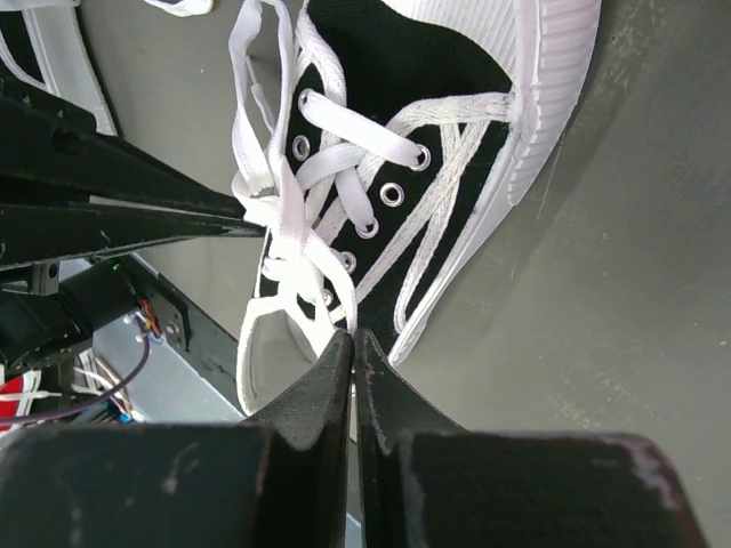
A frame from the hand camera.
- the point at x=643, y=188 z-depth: 14.9 cm
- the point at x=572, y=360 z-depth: 20.1 cm
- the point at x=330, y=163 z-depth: 15.1 cm
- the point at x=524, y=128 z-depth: 13.3 cm
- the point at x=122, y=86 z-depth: 31.8 cm
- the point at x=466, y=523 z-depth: 2.9 cm
